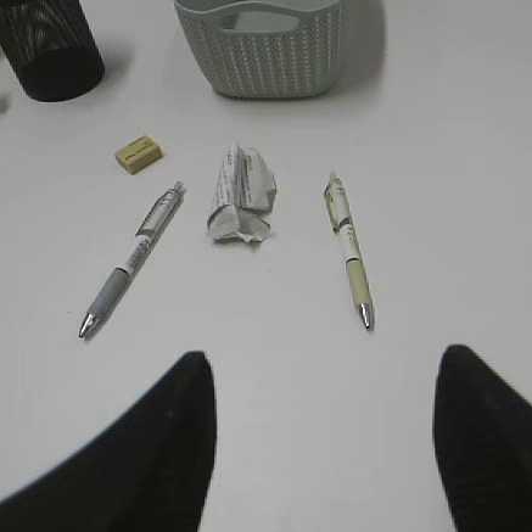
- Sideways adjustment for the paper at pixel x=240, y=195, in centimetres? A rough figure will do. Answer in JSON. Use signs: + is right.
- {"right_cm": -6}
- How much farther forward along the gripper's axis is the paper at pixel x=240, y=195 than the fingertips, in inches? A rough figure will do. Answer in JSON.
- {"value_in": 13}
